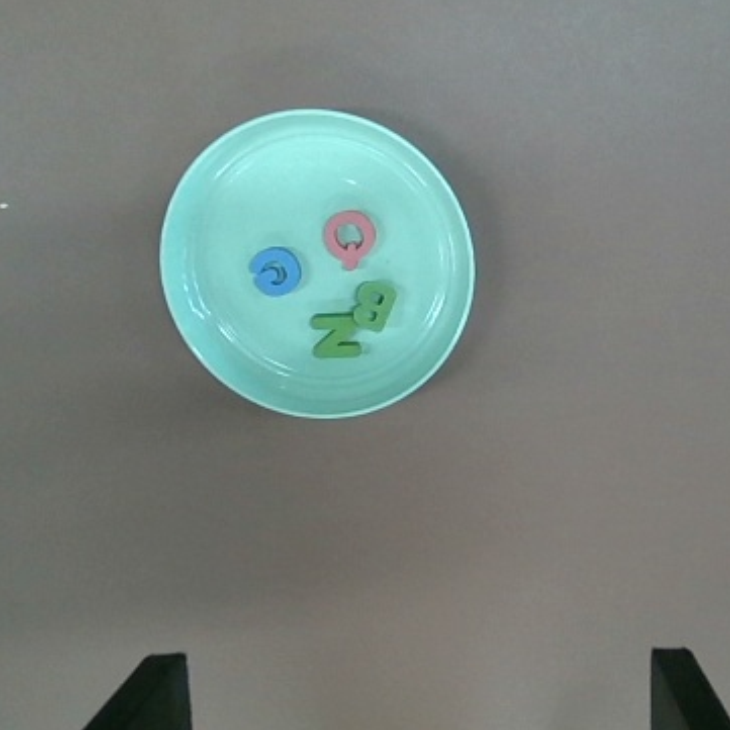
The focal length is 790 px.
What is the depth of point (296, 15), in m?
0.47
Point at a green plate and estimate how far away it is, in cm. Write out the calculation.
Location: (320, 269)
Opposite edges: (247, 123), (387, 403)
Size in pixels = sqrt((387 - 247)^2 + (403 - 123)^2) = 313 px
Physical size: about 19.8 cm
Depth = focal length * physical size / size in pixels = 790 * 19.8 / 313 = 50.0 cm
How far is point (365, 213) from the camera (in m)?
0.51
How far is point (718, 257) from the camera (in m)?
0.53
